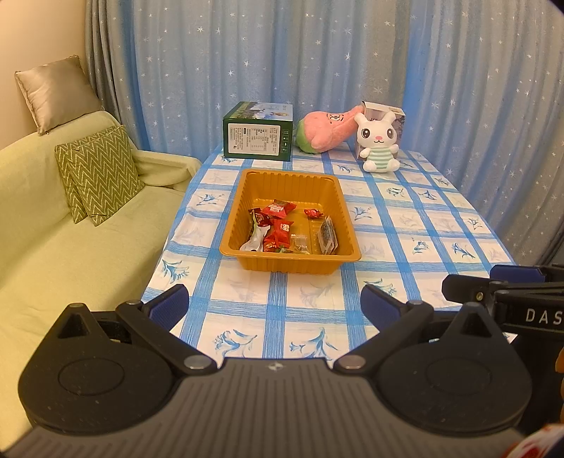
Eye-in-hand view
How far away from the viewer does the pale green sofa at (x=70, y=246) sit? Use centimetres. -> 88.3
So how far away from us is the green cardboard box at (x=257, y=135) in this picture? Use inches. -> 29.2
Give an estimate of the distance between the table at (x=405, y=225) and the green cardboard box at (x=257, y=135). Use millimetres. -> 476
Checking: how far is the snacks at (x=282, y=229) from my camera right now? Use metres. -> 0.493
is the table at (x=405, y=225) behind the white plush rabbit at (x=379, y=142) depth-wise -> no
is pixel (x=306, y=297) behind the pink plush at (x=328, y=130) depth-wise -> no
